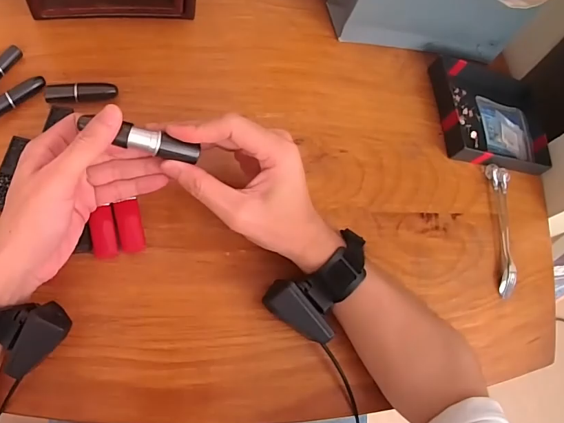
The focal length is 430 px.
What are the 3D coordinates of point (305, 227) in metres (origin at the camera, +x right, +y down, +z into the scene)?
(0.020, 0.012, 0.346)

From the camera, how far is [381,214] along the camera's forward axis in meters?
0.451

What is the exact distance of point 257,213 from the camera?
0.322 meters

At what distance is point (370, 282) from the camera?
0.354 meters

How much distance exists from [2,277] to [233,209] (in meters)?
0.176

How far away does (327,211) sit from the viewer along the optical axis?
433 millimetres

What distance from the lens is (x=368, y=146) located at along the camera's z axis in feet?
1.546

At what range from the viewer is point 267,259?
0.407 m

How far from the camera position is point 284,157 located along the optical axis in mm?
309

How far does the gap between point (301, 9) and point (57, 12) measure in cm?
30.0

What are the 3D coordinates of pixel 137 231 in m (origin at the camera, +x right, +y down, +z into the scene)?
(-0.128, 0.018, 0.361)

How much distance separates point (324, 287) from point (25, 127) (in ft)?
1.073

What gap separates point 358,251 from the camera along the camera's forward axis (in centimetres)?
36.1

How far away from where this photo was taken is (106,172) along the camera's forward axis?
317mm

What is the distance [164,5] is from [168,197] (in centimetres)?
20.7

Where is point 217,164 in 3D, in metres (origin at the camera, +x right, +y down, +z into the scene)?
(-0.061, -0.045, 0.404)
